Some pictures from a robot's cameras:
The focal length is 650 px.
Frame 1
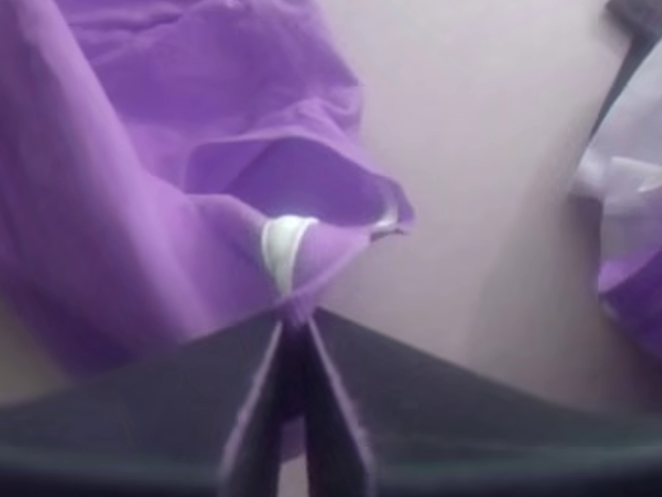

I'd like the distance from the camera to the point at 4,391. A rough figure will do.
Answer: approx. 31 cm
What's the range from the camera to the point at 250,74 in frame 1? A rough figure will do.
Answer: approx. 29 cm
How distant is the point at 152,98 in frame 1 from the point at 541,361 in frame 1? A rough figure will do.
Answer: approx. 23 cm
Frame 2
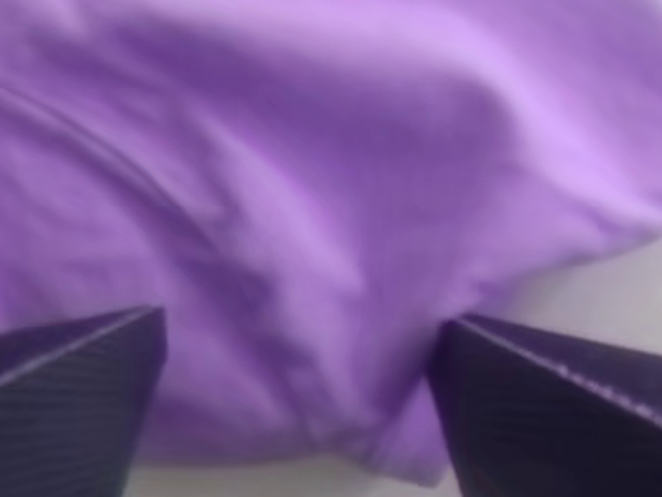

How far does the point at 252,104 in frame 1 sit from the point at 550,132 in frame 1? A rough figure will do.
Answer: approx. 15 cm
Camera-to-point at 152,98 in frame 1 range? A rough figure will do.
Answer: approx. 30 cm
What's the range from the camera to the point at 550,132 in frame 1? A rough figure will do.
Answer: approx. 32 cm
